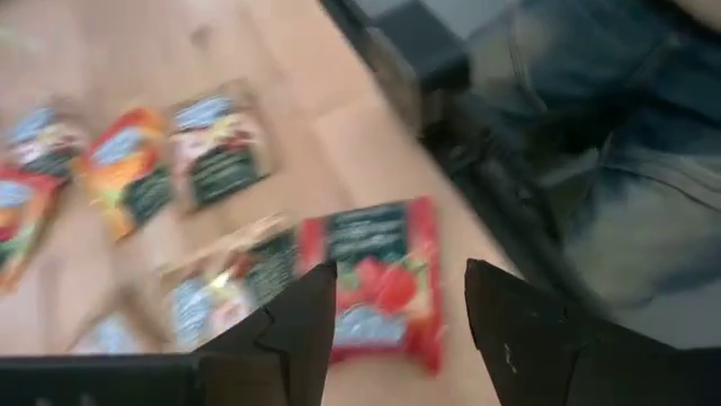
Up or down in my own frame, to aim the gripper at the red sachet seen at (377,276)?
down

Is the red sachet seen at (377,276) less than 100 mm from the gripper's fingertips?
yes

